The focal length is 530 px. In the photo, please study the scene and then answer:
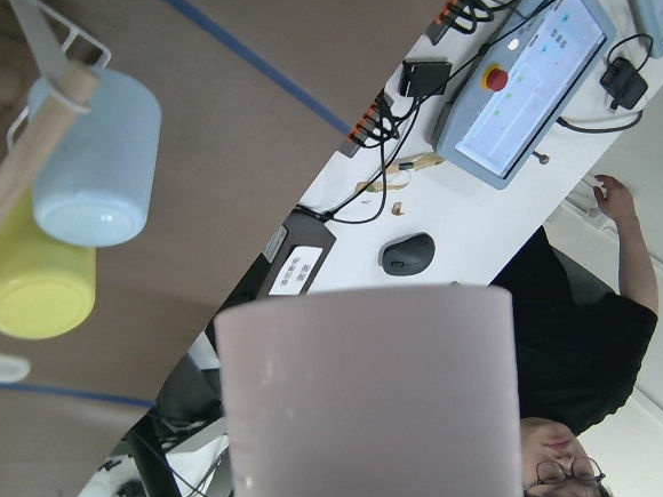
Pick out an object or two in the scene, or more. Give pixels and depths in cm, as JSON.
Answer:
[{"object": "pale pink IKEA cup", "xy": [369, 417], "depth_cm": 8.0}]

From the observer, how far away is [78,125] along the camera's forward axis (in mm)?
278

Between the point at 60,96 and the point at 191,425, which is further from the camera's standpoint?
the point at 191,425

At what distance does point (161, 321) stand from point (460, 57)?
1.654 feet

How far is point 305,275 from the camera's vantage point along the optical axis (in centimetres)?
70.8

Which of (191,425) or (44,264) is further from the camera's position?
(191,425)

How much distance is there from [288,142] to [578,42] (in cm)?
52.2

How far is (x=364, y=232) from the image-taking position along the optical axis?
824mm

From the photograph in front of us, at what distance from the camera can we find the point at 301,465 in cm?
8.4

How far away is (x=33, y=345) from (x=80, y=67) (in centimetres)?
37.4

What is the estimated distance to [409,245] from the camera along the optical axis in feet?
2.894

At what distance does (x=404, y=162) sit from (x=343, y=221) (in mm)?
122

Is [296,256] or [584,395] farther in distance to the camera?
[584,395]

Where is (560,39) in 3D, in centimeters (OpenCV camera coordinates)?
(32.6, -29.8, 75.3)

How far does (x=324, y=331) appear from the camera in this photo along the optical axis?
0.268ft

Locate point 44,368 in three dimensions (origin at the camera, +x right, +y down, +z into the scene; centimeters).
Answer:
(-28.8, 12.0, 52.7)

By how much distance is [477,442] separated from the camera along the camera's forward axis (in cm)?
8.2

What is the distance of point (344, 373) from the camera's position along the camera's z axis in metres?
0.080
